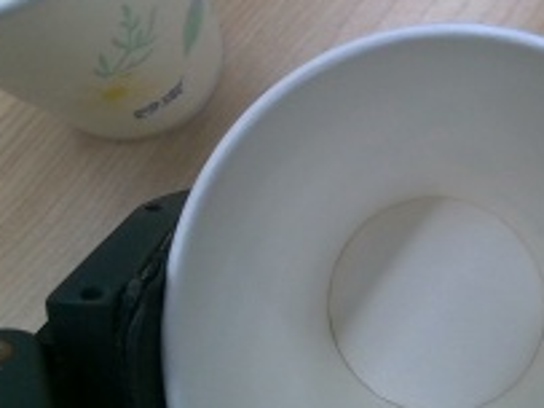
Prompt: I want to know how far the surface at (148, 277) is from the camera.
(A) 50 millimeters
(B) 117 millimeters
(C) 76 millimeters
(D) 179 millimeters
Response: C

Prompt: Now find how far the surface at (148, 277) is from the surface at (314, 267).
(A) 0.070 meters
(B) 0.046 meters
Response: B

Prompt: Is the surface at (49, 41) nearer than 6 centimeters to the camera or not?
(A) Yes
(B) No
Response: B

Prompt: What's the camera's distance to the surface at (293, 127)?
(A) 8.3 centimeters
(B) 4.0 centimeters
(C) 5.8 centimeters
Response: A

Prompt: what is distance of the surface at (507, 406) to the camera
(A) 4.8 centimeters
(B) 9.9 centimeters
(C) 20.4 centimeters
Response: B

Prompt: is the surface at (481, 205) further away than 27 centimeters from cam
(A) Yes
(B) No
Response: B

